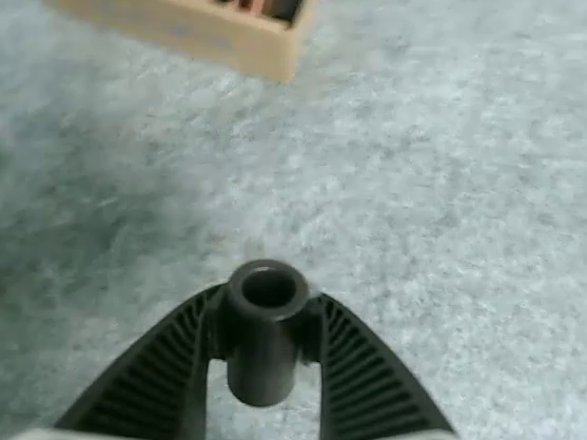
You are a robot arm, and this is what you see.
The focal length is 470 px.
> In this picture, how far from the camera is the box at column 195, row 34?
about 24.9 cm
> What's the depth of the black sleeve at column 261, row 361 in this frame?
about 11.6 cm
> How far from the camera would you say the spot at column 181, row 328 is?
about 10.7 cm
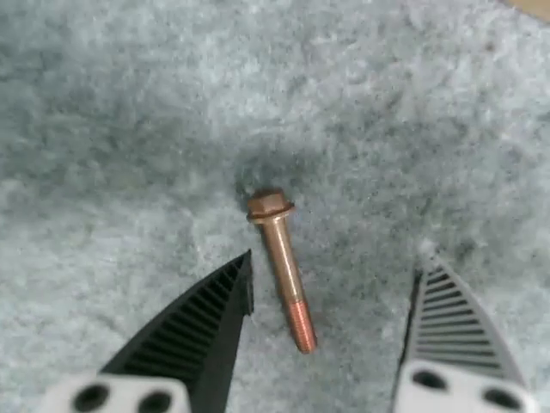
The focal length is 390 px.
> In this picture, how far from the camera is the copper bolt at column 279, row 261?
about 15.6 cm
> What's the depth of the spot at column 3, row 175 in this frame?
about 14.8 cm
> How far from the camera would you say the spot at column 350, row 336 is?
about 17.1 cm
